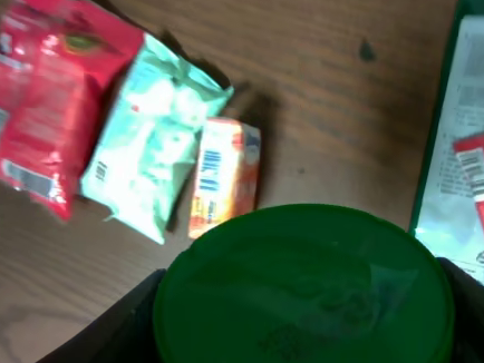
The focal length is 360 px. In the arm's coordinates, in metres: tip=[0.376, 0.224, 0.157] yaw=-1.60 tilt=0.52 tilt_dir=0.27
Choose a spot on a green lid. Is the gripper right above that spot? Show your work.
Green lid: pixel (306, 286)
Where the gripper would land: (293, 296)
Offset right in the picture: about 0.006 m
Offset up in the picture: about 0.008 m
Picture right, in the arm's axes = (cos(yaw), sin(yaw)) = (cos(-1.60), sin(-1.60)) = (-0.029, -1.000)
Picture up, in the arm's axes = (-sin(yaw), cos(yaw)) = (1.000, -0.029)
Move = offset right * picture right + offset up * picture up = 0.006 * (-0.029, -1.000) + 0.008 * (1.000, -0.029) = (0.008, -0.006) m
Goal = tip + move = (0.376, 0.224) + (0.008, -0.006) = (0.384, 0.218) m
Length of the move = sqrt(0.008^2 + (-0.006)^2) = 0.010 m
Lined up (within 0.02 m)? 0.010 < 0.02, so yes
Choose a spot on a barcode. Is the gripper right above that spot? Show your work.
Barcode: pixel (472, 158)
Where the gripper would land: (293, 296)
Offset right in the picture: about 0.089 m
Offset up in the picture: about 0.049 m
Picture right, in the arm's axes = (cos(yaw), sin(yaw)) = (cos(-1.60), sin(-1.60)) = (-0.029, -1.000)
Picture up, in the arm's axes = (-sin(yaw), cos(yaw)) = (1.000, -0.029)
Move = offset right * picture right + offset up * picture up = 0.089 * (-0.029, -1.000) + 0.049 * (1.000, -0.029) = (0.046, -0.090) m
Goal = tip + move = (0.376, 0.224) + (0.046, -0.090) = (0.422, 0.134) m
Length of the move = sqrt(0.046^2 + (-0.090)^2) = 0.101 m
Lined up (within 0.02 m)? 0.101 >= 0.02, so no
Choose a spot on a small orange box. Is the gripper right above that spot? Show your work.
Small orange box: pixel (229, 153)
Where the gripper would land: (293, 296)
Offset right in the picture: about -0.057 m
Offset up in the picture: about 0.049 m
Picture right, in the arm's axes = (cos(yaw), sin(yaw)) = (cos(-1.60), sin(-1.60)) = (-0.029, -1.000)
Picture up, in the arm's axes = (-sin(yaw), cos(yaw)) = (1.000, -0.029)
Move = offset right * picture right + offset up * picture up = -0.057 * (-0.029, -1.000) + 0.049 * (1.000, -0.029) = (0.051, 0.056) m
Goal = tip + move = (0.376, 0.224) + (0.051, 0.056) = (0.427, 0.280) m
Length of the move = sqrt(0.051^2 + 0.056^2) = 0.076 m
Lined up (within 0.02 m)? 0.076 >= 0.02, so no
